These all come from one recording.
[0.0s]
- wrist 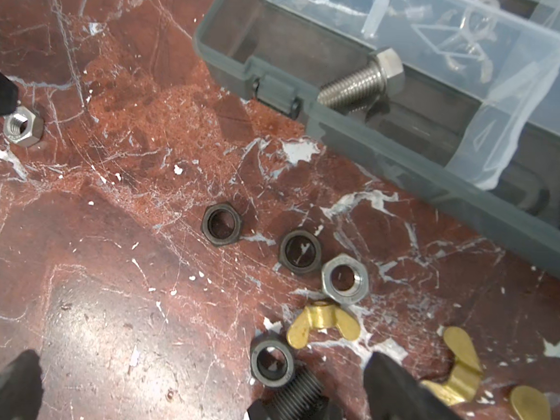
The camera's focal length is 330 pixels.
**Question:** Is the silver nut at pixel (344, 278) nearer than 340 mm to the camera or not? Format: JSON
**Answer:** {"answer": true}

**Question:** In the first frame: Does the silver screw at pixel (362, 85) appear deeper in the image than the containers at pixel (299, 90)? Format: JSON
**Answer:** {"answer": true}

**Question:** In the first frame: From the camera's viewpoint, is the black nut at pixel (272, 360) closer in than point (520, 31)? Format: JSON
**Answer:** {"answer": false}

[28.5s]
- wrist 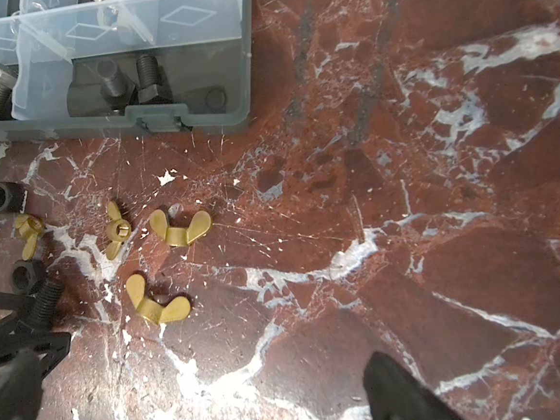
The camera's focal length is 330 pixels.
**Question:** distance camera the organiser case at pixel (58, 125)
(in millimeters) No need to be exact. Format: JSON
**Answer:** {"answer_mm": 181}

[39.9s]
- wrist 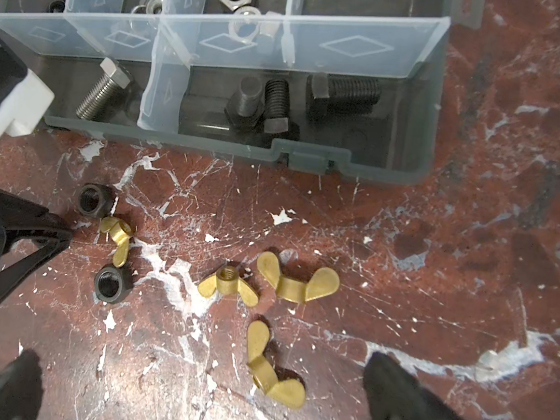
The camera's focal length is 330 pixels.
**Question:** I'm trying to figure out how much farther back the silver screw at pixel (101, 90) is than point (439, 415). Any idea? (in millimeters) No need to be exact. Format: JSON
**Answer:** {"answer_mm": 135}

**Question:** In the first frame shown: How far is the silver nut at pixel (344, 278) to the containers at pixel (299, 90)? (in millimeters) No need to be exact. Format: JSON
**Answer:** {"answer_mm": 104}

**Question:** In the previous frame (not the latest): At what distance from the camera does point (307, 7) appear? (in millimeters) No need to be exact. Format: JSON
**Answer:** {"answer_mm": 227}

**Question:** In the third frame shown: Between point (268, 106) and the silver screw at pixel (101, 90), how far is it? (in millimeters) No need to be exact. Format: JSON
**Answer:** {"answer_mm": 127}

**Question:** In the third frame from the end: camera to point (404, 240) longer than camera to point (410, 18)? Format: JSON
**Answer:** {"answer": true}

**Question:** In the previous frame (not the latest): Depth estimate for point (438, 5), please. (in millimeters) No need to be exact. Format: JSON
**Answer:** {"answer_mm": 226}

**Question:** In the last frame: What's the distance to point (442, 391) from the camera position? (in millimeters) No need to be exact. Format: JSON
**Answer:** {"answer_mm": 212}

